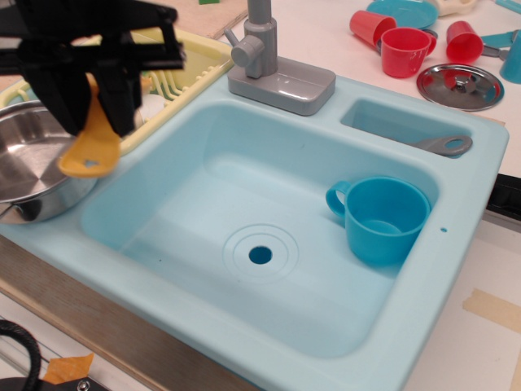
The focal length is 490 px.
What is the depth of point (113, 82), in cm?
23.8
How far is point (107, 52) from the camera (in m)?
0.233
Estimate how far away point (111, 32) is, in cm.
22.2
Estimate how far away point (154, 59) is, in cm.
23.8
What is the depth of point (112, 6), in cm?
23.1
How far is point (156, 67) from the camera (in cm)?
24.2
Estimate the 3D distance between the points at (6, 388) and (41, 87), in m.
0.161
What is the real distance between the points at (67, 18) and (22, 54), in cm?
3.8
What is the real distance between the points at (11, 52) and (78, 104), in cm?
4.0
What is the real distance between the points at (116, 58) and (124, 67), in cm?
0.5
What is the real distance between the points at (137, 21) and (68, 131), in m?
0.079
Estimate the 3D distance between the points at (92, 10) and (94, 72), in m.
0.028
